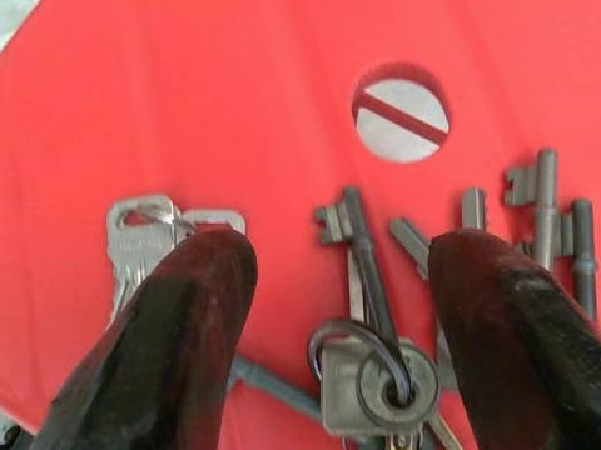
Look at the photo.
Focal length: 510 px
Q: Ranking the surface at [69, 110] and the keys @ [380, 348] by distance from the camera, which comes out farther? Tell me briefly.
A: That would be the surface at [69, 110].
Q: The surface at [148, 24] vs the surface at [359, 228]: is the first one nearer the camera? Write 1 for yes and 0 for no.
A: 0
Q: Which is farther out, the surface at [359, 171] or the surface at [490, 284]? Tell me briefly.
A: The surface at [359, 171] lies farther out.
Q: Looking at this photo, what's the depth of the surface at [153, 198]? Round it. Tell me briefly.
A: It's 16 centimeters away.
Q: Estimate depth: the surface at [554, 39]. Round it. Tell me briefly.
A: Roughly 16 centimeters from the viewpoint.
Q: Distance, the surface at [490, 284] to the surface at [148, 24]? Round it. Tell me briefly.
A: They're about 16 centimeters apart.
